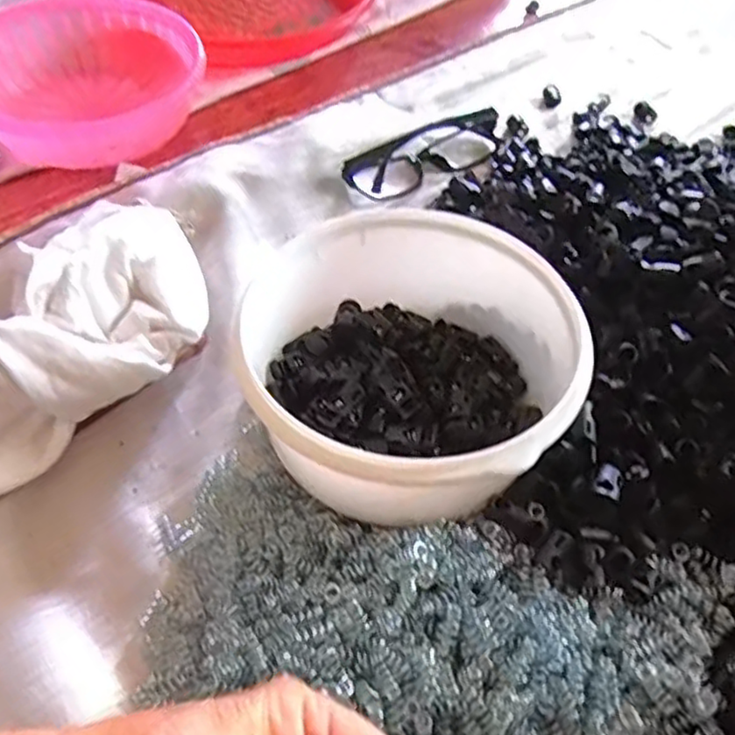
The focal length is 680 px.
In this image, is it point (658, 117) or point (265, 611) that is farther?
point (658, 117)

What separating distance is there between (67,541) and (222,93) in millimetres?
392

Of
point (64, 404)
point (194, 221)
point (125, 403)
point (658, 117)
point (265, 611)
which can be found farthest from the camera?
point (658, 117)

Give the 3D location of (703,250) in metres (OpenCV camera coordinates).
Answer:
(0.176, -0.061, 0.356)

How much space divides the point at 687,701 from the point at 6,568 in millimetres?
308

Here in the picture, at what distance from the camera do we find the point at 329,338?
37.9 centimetres

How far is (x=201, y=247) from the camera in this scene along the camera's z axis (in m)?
0.446

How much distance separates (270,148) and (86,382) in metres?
0.252

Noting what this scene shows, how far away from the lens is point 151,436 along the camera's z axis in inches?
14.46

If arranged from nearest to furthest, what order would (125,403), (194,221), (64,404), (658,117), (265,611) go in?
(265,611)
(64,404)
(125,403)
(194,221)
(658,117)

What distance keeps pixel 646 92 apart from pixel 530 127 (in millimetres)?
131

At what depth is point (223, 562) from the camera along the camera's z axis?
0.312m

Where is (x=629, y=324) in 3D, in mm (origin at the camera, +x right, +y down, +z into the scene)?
(138, -23, 358)

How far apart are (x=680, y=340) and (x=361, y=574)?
0.188 m

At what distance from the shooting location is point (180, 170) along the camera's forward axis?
489 mm

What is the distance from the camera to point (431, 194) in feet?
1.628

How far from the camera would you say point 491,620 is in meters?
0.283

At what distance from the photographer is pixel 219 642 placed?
29.3 cm

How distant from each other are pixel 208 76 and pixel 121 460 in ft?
1.214

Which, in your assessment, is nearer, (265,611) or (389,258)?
(265,611)

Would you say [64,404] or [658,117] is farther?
[658,117]

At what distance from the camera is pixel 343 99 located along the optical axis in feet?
1.853

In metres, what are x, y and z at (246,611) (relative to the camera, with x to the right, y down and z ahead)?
(-0.053, 0.107, 0.299)
